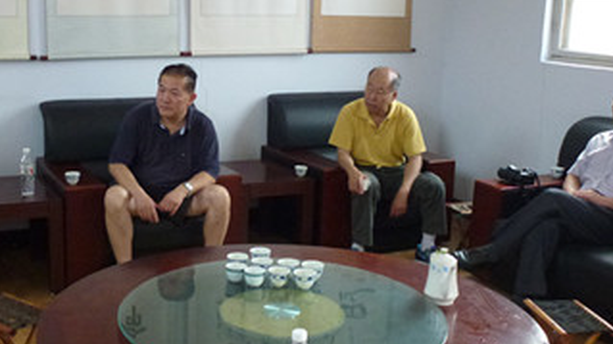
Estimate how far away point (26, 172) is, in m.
3.737
